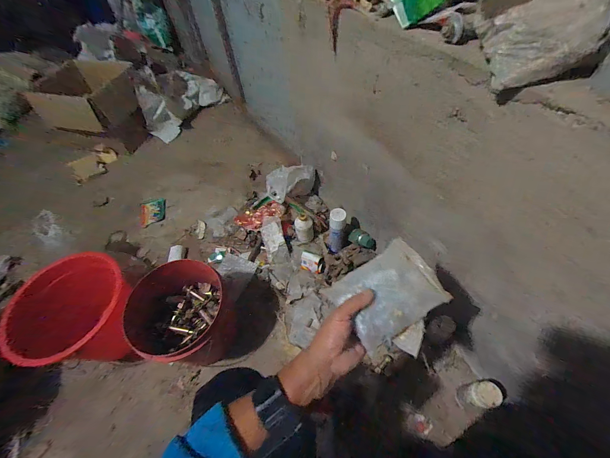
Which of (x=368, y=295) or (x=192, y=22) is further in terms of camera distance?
(x=192, y=22)

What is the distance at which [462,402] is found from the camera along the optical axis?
0.715 metres

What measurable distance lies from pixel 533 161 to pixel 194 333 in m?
0.862

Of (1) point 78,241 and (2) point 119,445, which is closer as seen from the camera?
(2) point 119,445

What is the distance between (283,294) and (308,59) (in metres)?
0.739

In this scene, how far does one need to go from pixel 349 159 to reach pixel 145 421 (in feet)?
3.265

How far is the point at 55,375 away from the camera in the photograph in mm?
662

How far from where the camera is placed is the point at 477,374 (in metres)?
0.738

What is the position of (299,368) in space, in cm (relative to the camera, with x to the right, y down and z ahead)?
(-0.8, 17.5, 34.1)

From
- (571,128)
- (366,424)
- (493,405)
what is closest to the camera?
(571,128)

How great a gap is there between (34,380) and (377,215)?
980 millimetres

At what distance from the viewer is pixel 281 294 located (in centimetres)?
93.1

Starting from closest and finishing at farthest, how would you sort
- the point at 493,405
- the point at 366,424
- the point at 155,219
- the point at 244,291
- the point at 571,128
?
1. the point at 571,128
2. the point at 493,405
3. the point at 366,424
4. the point at 244,291
5. the point at 155,219

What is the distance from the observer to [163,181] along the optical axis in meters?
1.602

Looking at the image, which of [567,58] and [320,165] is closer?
[567,58]

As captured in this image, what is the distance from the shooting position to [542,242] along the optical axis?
42.1 cm

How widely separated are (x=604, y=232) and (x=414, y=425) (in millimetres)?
626

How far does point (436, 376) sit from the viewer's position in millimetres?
750

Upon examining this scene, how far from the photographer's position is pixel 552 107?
330 mm

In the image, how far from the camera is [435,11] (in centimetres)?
43.3

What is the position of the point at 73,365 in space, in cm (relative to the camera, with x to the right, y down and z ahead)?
(-58.2, 34.4, 68.1)

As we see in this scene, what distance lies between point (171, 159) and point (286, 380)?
1573 mm

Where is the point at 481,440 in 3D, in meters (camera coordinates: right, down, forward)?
(0.398, 0.478, 0.614)
